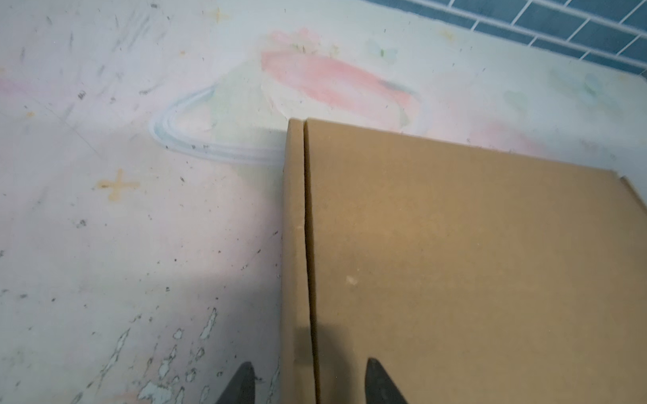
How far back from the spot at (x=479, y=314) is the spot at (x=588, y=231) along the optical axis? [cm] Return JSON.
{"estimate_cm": 5.9}

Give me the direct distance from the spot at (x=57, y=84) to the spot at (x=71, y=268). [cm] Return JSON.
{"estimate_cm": 14.7}

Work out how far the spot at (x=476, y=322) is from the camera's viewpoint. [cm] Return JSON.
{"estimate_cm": 13.2}

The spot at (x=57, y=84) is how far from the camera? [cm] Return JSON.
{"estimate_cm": 19.8}

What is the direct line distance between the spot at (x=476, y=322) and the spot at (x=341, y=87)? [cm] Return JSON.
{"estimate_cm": 23.9}

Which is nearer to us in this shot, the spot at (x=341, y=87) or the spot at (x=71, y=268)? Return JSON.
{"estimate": "spot at (x=71, y=268)"}

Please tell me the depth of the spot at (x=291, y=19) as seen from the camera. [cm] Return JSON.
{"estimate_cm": 33.5}

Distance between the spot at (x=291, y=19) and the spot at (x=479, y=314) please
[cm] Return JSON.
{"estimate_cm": 34.8}

